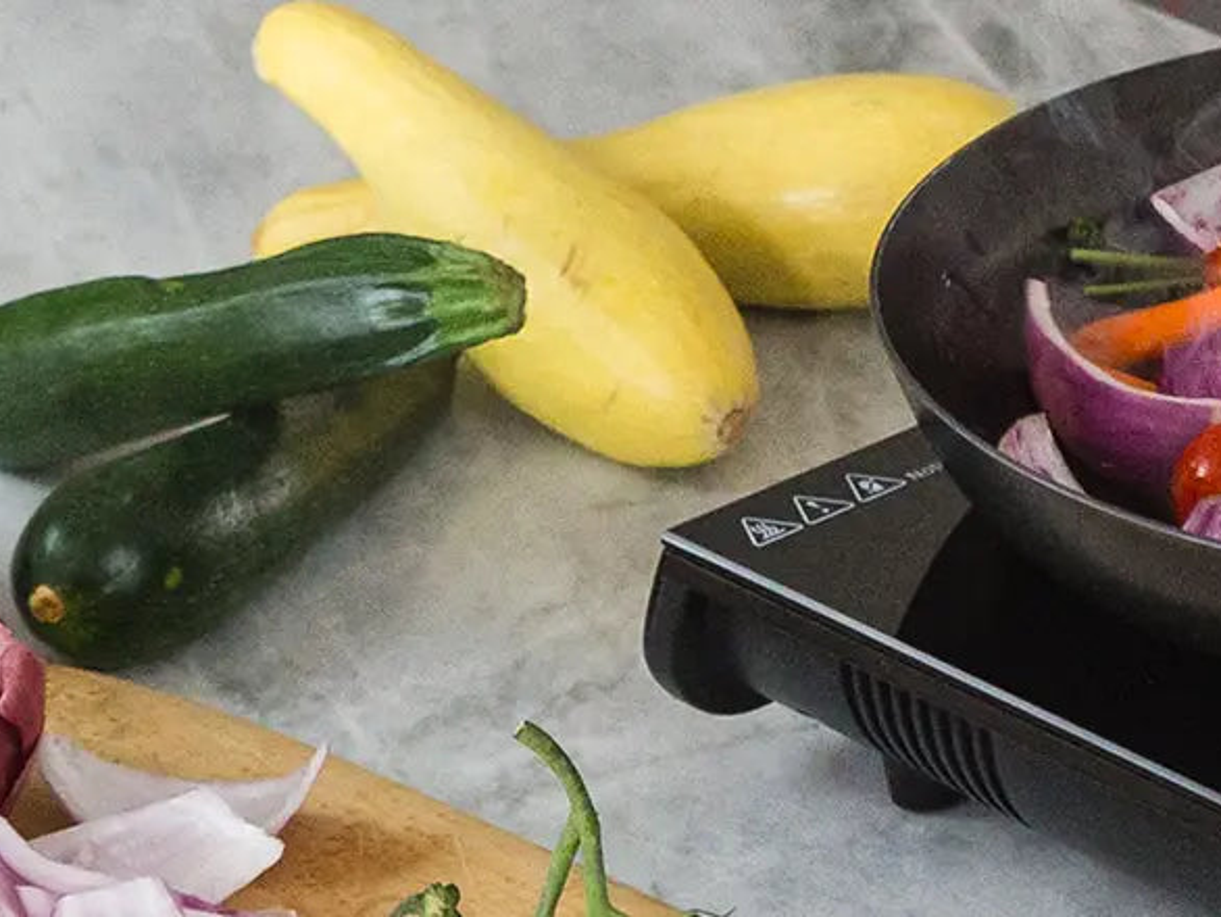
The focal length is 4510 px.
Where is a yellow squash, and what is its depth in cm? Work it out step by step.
Pixel: (761, 178)
Edge pixels: (257, 234), (1001, 121)
Size in the image = sqrt((1001 - 257)^2 + (234 - 121)^2) = 753 px
True size: about 18.2 cm
Distance from the camera = focal length * true size / size in the image = 4510 * 18.2 / 753 = 109.0 cm
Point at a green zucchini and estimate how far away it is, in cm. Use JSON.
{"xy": [209, 342], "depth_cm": 97.8}
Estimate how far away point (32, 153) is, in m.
1.192
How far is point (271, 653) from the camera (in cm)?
96.1
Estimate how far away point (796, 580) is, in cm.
86.9
